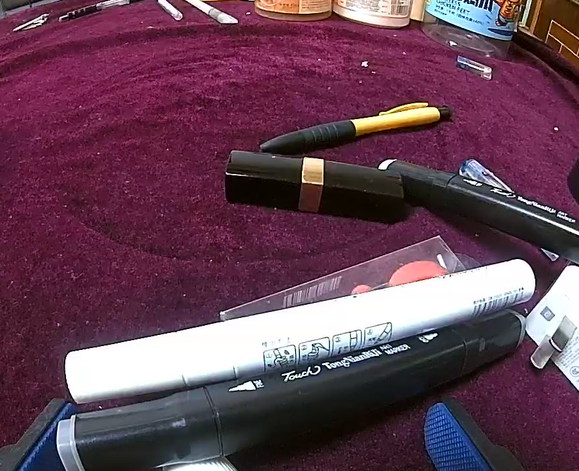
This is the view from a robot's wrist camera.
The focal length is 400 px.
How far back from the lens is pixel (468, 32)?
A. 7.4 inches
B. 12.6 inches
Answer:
B. 12.6 inches
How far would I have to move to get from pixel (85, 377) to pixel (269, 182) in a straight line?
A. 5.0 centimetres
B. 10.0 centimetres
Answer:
B. 10.0 centimetres
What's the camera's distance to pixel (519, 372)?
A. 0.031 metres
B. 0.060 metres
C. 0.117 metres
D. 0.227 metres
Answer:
C. 0.117 metres
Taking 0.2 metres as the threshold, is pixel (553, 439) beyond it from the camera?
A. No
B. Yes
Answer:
A. No
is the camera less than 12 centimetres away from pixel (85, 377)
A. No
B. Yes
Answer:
B. Yes
